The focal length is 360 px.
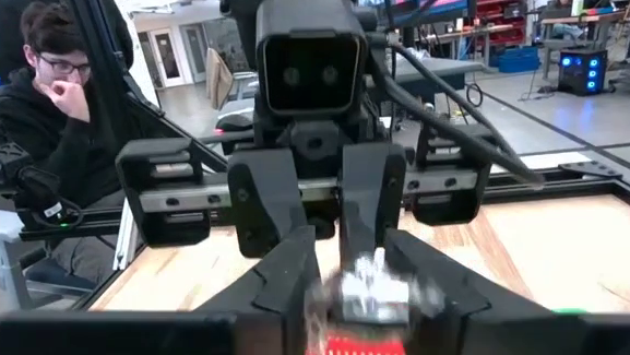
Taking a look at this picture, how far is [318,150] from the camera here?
0.181 meters

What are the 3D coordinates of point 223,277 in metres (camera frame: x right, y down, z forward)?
(-0.122, 0.134, 0.472)

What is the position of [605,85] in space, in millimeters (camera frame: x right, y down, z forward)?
(3164, -999, 3813)

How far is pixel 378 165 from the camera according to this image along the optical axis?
0.517 ft

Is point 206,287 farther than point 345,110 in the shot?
Yes

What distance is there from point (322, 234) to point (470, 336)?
0.462ft

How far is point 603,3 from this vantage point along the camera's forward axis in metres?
3.784

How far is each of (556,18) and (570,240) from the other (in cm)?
506.3

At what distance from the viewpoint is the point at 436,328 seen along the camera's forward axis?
0.070 metres

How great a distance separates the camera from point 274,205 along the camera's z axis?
0.495 feet

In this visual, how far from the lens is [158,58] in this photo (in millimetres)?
4528

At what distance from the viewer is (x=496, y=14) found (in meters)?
4.861

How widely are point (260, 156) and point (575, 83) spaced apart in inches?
192.13

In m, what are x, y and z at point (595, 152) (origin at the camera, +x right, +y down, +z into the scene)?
(2.095, -0.188, 2.614)

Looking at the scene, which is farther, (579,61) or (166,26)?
(166,26)

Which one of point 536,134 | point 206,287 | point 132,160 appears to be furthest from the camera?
point 536,134

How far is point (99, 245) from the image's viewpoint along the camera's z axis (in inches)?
41.29

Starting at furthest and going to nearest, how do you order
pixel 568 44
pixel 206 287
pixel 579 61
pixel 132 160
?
pixel 568 44, pixel 579 61, pixel 206 287, pixel 132 160

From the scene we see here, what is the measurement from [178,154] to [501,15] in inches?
229.19

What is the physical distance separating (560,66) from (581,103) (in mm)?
560

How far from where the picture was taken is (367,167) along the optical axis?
6.19 inches

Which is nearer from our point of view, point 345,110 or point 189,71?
point 345,110

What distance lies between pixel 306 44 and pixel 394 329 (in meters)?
0.122
